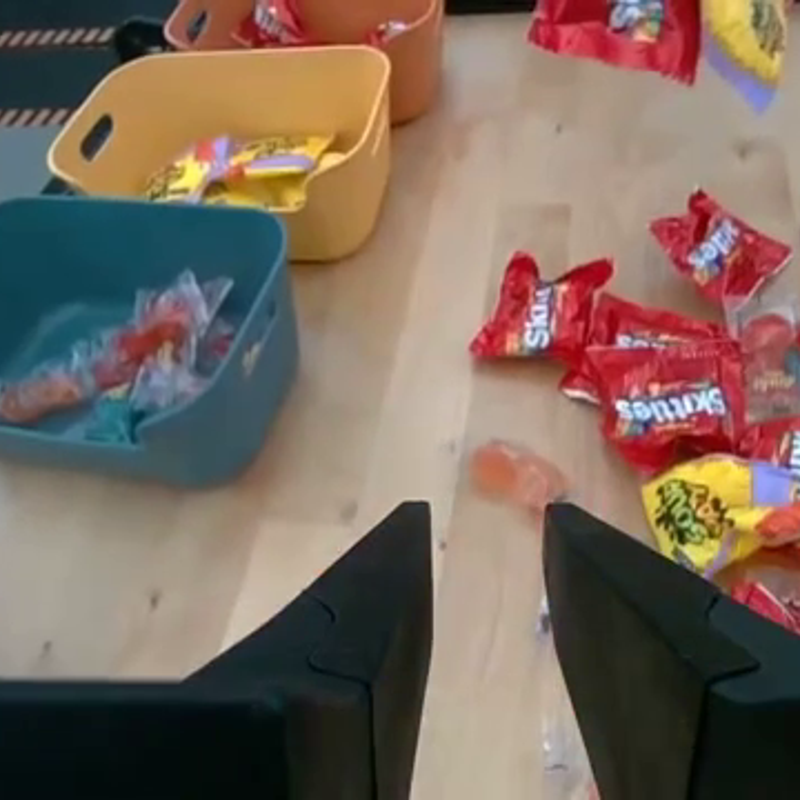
Prompt: i wonder if the candy near (x=727, y=256) is wider than 100 mm
Response: Nope

Prompt: The length of the yellow packet near (x=727, y=507) is what?
Response: 66 mm

Prompt: Would a ruler show the yellow packet near (x=727, y=507) as wider than 20 mm?
Response: Yep

